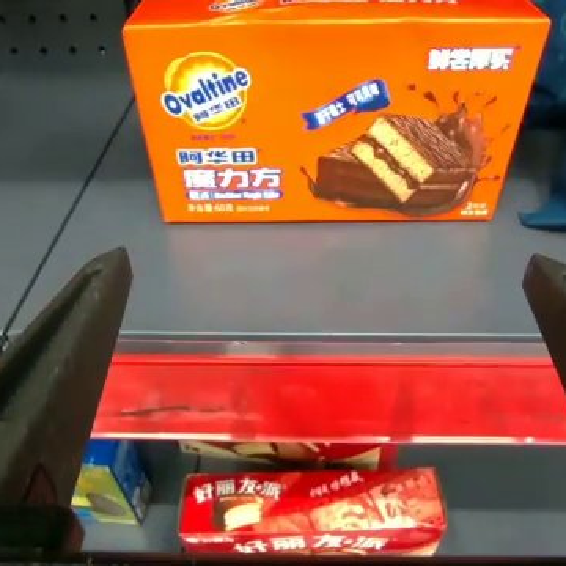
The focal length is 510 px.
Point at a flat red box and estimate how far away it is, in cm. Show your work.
Location: (315, 511)
Opposite edges: (180, 510), (445, 510)
Apparent span = 445 − 180 = 265 px
Actual span ≈ 24.7 cm
Distance from the camera = focal length × actual span ÷ apparent span = 510 × 24.7 ÷ 265 = 47.5 cm
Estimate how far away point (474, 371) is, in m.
0.21
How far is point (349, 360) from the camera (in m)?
0.21
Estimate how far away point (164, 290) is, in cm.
24.4
